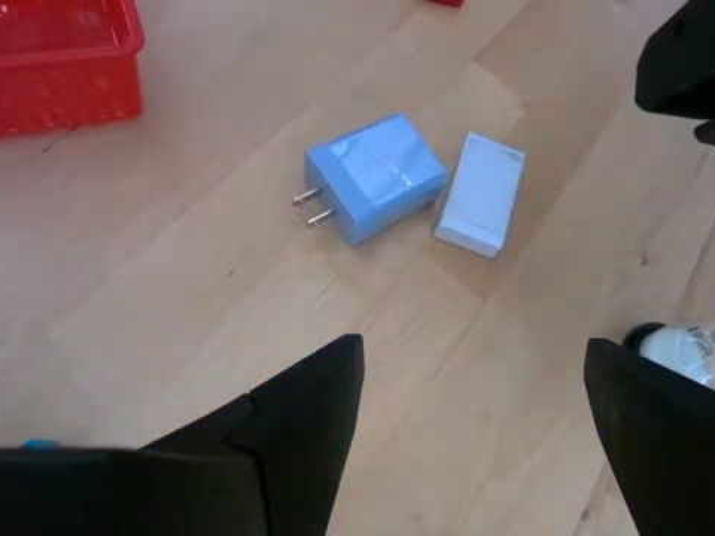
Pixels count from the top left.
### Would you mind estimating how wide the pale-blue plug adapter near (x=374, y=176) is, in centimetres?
5.9

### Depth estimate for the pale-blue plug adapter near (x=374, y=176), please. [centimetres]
22.8

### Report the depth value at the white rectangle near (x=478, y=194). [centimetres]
25.5

